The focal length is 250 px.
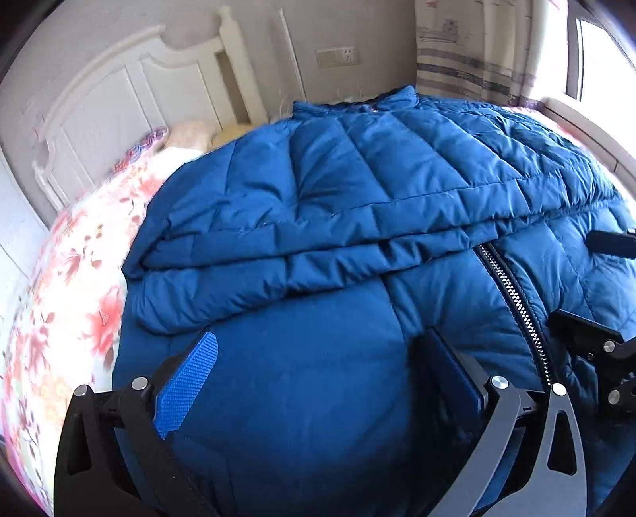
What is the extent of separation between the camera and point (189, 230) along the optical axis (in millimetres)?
136

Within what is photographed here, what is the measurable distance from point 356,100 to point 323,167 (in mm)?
931

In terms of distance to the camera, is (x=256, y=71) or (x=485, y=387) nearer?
(x=485, y=387)

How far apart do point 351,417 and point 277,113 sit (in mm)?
1118

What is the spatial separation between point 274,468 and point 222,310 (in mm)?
83

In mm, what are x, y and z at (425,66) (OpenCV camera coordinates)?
(369, -687, 588)

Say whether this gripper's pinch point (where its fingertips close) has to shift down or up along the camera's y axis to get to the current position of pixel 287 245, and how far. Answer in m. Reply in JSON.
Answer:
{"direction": "up", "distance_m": 0.044}

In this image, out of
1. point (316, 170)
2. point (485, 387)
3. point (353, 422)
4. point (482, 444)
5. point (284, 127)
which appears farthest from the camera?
point (284, 127)

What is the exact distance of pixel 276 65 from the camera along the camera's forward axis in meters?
0.76

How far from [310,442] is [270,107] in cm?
112.4

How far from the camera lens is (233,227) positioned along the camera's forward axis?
130 millimetres

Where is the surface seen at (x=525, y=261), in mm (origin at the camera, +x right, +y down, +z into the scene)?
(125, -1, 110)

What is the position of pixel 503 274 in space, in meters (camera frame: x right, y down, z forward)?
(0.105, 0.006, 0.112)

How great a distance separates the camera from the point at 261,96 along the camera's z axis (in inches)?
33.42

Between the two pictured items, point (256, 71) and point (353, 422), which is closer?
point (353, 422)

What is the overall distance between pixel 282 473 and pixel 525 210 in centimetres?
19.3

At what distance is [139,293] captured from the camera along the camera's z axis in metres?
0.13

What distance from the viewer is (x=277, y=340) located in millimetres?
116

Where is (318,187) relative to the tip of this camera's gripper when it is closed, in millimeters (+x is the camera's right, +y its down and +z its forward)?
(0, -81, 16)

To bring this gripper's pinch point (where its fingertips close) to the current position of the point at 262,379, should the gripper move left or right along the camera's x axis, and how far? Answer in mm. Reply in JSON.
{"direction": "left", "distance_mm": 27}

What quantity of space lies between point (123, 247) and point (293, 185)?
0.782ft

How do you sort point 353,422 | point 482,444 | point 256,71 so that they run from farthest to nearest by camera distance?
point 256,71 → point 353,422 → point 482,444

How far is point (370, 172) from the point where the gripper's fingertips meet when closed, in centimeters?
9.7

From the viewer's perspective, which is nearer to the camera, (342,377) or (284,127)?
(342,377)

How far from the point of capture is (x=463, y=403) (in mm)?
63

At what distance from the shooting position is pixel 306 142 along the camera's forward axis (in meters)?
0.19

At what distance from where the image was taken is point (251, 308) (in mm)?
125
